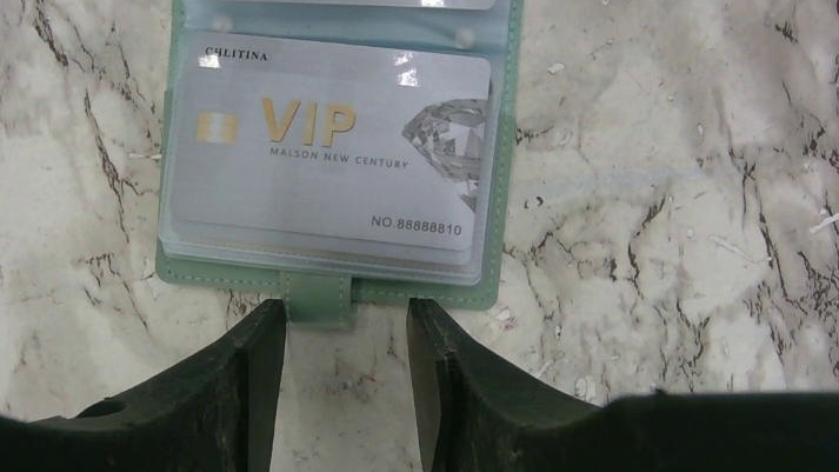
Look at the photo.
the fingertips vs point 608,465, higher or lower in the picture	higher
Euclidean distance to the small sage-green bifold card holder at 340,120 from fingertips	0.054 metres
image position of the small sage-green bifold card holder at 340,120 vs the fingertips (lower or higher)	higher
